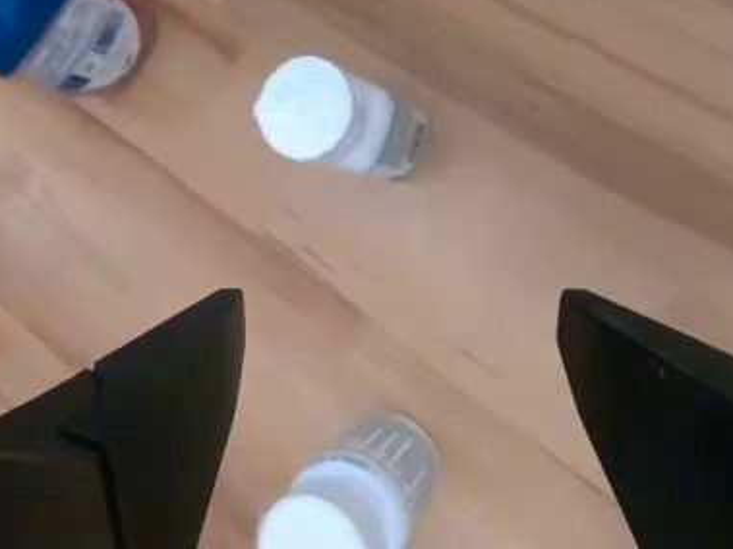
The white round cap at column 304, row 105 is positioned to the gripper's left.
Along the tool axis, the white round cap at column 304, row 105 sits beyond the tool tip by 13.6 cm.
